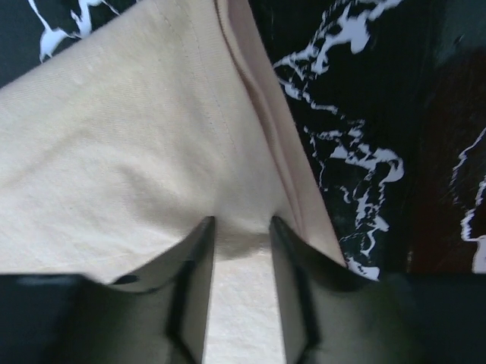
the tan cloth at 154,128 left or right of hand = Left
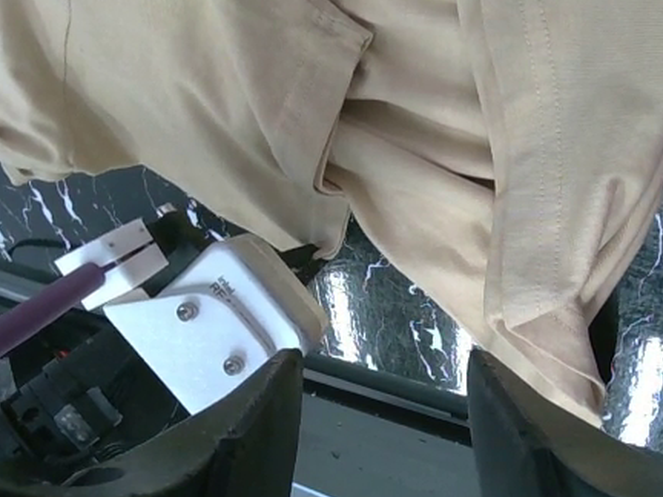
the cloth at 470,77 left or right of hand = Right
